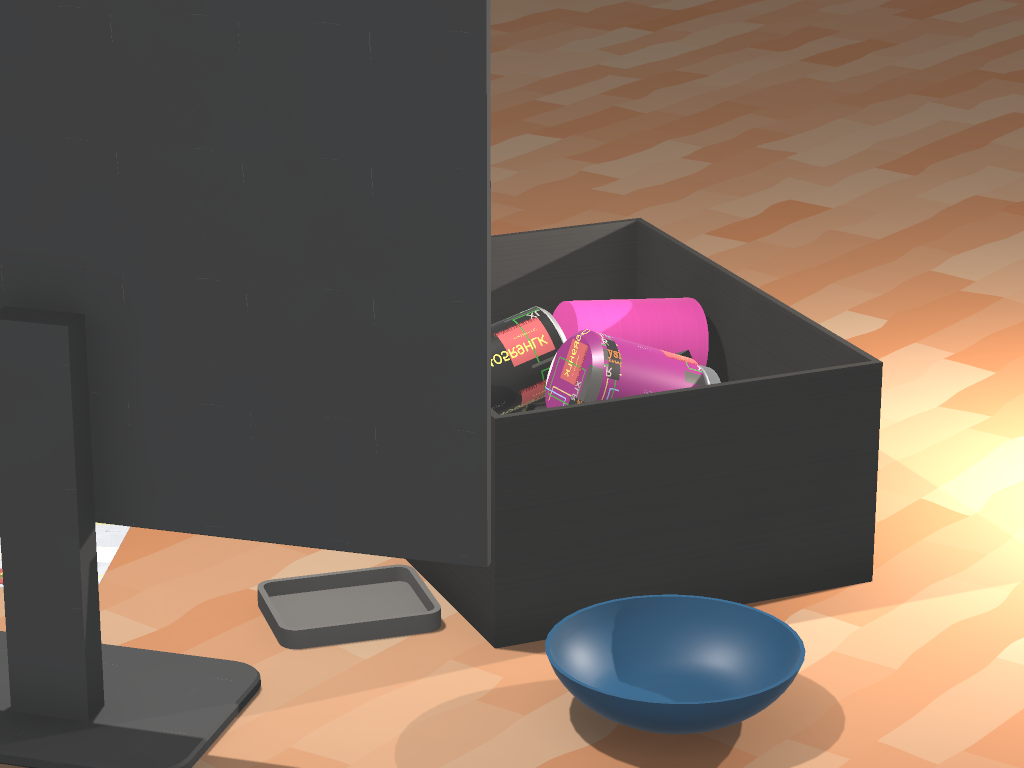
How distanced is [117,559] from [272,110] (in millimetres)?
538

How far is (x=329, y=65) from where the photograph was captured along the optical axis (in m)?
1.683

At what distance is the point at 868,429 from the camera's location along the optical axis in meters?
2.047

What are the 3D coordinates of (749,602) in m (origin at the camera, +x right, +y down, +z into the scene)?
(0.171, 0.157, 2.053)

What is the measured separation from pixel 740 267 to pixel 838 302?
0.141 m

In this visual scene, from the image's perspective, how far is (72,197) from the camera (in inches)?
69.25

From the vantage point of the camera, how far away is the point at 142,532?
2.177 metres

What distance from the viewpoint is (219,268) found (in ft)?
5.729

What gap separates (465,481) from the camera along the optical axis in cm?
174.6

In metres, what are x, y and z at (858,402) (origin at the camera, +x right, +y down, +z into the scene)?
(0.247, 0.013, 2.036)

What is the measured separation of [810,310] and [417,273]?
3.417ft

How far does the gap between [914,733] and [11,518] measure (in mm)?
599

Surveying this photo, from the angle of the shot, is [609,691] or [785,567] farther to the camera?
[785,567]

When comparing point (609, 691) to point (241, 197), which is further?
point (609, 691)

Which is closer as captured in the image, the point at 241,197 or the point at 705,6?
the point at 241,197

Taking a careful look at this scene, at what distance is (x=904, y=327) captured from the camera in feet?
8.685

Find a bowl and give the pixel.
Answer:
(674,661)

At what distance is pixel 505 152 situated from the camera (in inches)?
127.50
